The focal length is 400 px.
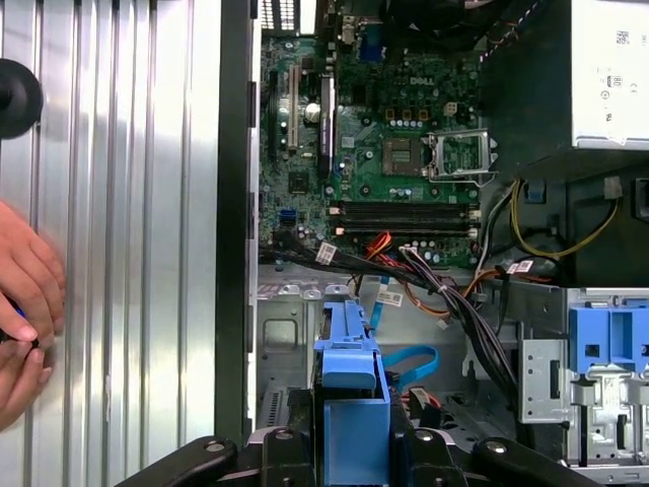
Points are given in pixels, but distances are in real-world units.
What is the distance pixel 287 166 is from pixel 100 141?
204 mm

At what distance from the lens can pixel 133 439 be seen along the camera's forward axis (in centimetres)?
42.7

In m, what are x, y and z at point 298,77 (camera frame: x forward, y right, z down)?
(0.420, -0.025, -0.178)

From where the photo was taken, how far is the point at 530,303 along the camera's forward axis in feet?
1.110

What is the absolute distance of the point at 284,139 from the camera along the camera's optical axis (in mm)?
417

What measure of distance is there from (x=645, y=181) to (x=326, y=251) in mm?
254

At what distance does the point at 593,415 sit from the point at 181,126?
0.458 metres

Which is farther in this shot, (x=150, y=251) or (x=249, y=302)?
(x=150, y=251)

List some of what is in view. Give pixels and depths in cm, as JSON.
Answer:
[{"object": "bracket", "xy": [350, 407], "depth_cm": 12.2}]

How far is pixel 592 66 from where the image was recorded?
30.5cm

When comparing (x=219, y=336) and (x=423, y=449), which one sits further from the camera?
(x=219, y=336)

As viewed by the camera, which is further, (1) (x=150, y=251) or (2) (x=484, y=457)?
(1) (x=150, y=251)

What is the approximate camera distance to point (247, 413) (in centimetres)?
27.0

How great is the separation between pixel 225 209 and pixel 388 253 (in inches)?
7.16

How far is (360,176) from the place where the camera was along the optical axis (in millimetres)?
430

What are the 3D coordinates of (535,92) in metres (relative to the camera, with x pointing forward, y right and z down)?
(0.347, 0.186, -0.135)

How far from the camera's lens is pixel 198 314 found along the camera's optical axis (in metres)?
0.432

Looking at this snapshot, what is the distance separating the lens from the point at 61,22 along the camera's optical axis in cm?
43.0
